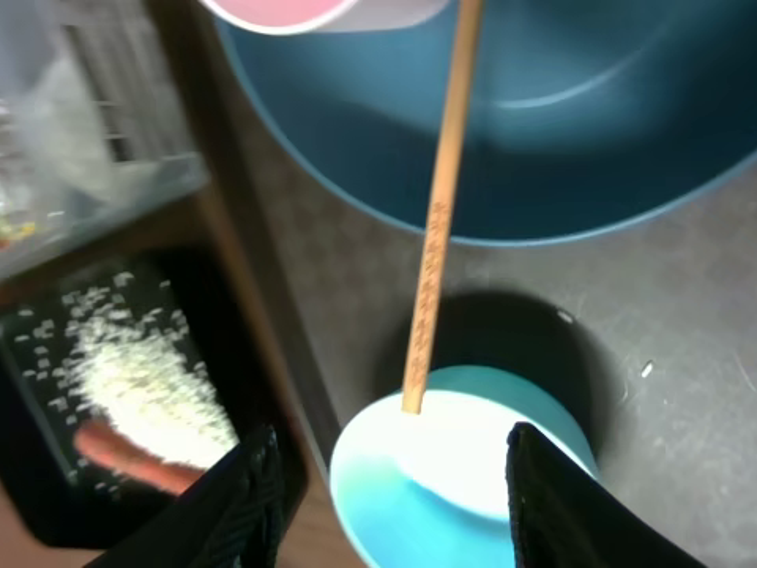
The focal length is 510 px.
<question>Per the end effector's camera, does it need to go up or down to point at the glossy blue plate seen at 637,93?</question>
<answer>In this camera frame, the fingers aim at the glossy blue plate seen at 637,93 once they move up.</answer>
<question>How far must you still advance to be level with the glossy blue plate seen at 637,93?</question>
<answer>Measured along the approach axis, the fingertips are short of the glossy blue plate seen at 637,93 by 4.4in.</answer>
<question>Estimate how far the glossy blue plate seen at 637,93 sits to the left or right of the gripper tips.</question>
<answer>The arm's lateral step to align the jaws with the glossy blue plate seen at 637,93 is 3.4in to the right.</answer>
